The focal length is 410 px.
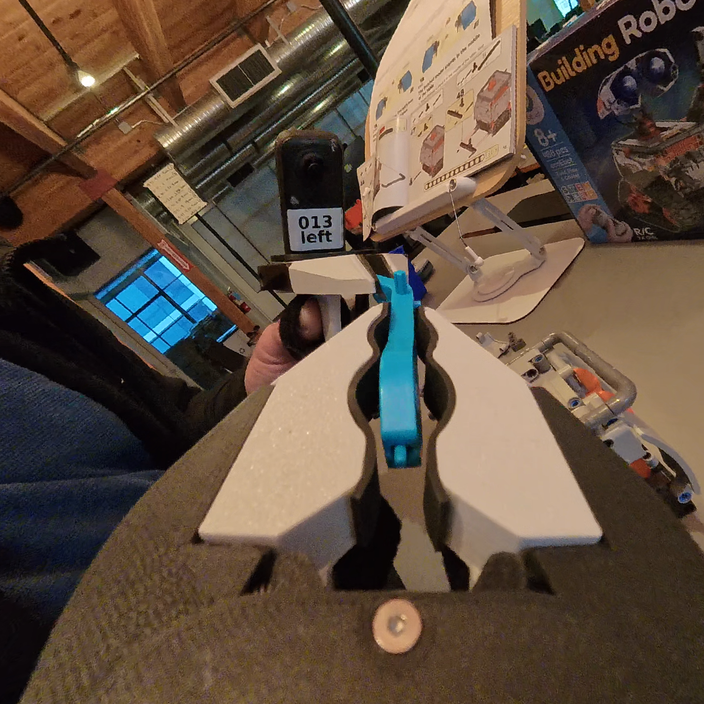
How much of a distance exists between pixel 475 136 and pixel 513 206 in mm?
458

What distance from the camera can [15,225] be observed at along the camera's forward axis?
4.655 metres

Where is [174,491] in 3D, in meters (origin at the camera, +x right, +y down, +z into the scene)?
(-0.029, 0.024, 0.075)

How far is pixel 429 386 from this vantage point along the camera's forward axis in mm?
105

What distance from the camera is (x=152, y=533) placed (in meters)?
0.068

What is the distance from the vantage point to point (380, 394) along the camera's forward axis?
100 millimetres

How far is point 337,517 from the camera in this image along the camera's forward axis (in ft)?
0.228

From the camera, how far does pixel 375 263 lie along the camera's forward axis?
0.181 meters

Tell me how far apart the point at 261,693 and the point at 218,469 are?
0.124ft

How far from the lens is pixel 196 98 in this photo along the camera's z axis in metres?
4.823

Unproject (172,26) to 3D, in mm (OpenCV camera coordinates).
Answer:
(-1716, -3219, 4244)

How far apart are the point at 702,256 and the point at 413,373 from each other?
0.395 metres

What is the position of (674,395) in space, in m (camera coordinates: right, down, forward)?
(0.231, 0.031, 0.261)

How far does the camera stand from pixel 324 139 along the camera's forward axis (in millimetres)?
270

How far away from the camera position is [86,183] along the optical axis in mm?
4728

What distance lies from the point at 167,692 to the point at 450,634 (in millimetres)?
32

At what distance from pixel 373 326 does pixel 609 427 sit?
0.131 metres
